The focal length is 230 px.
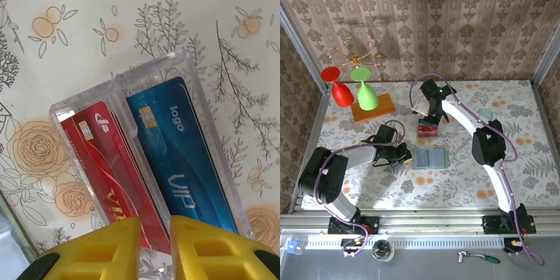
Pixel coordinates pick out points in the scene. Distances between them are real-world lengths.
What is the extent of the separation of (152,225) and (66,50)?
11.9 centimetres

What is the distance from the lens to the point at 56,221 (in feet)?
0.55

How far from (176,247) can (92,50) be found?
0.13 meters

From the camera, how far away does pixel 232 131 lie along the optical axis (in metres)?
0.16

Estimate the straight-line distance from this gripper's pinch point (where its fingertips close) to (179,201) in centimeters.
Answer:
3.5

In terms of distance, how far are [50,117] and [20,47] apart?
1.83 inches

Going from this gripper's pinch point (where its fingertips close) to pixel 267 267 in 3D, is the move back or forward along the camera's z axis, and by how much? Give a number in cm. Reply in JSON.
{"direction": "back", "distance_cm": 4.0}

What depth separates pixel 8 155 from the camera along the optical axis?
15.7 cm

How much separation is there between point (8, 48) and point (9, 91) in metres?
0.03

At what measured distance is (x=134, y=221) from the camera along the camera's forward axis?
0.08 metres

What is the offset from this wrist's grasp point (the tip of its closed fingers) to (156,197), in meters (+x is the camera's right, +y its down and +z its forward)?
(0.002, -0.007, 0.020)

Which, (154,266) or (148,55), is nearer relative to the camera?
(148,55)

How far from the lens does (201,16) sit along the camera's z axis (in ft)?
0.48

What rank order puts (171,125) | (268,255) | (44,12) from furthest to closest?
(44,12), (171,125), (268,255)

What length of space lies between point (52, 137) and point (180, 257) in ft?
0.40

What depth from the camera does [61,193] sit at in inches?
6.44

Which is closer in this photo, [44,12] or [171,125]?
[171,125]

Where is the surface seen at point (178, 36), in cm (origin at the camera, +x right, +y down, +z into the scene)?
(2.6, -6.9, 14.8)

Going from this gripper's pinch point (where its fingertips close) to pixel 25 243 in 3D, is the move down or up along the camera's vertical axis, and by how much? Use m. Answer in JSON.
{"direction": "down", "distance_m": 0.038}

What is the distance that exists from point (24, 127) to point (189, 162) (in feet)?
0.36

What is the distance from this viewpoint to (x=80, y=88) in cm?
15.2

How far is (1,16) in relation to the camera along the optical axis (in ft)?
0.47

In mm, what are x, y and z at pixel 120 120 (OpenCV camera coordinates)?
(-9, -9, 107)

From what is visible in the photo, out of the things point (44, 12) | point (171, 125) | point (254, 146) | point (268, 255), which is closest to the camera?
point (268, 255)

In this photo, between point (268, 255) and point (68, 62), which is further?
point (68, 62)

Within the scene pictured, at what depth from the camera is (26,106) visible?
0.15 meters

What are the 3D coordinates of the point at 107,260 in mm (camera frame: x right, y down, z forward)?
(-10, 37, 71)
